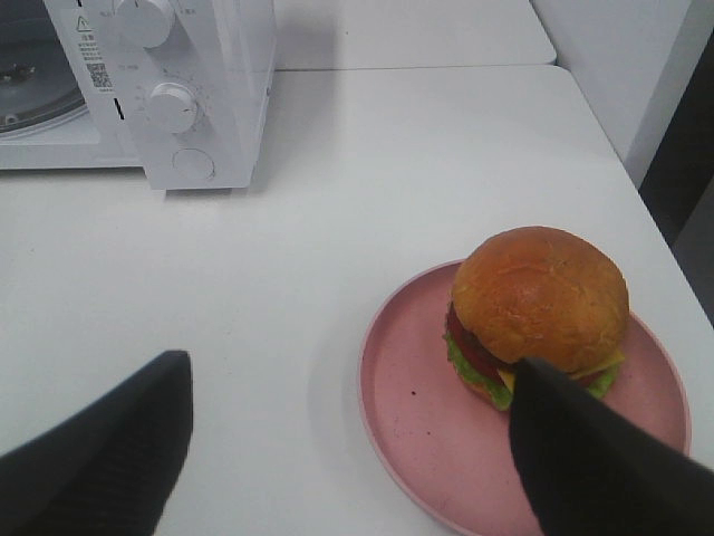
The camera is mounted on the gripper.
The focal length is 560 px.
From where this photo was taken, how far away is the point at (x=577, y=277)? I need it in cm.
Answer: 31.3 cm.
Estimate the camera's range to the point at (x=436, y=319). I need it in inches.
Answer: 16.5 in.
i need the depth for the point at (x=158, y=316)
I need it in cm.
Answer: 43.2 cm.
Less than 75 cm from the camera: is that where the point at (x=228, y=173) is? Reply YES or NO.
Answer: YES.
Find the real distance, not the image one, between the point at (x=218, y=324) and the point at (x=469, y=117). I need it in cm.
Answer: 35.4 cm.
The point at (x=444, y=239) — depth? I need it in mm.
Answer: 484 mm.
